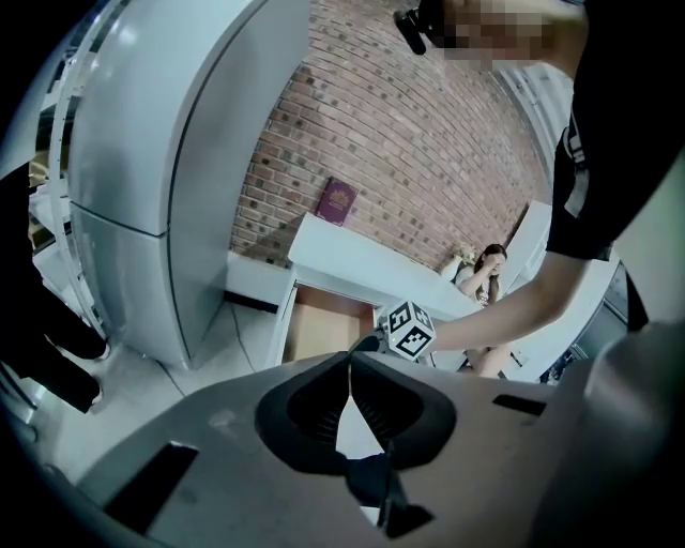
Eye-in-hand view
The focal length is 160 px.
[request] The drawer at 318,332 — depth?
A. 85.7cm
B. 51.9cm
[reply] B.
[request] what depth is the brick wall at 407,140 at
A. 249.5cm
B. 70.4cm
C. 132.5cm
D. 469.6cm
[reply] B.
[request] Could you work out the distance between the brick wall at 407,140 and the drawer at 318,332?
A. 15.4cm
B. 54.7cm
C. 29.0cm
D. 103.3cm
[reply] D.
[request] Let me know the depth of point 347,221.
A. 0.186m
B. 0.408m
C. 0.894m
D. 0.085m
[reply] C.
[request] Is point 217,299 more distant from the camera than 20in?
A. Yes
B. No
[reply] A.
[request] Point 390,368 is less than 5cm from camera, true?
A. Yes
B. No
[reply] B.
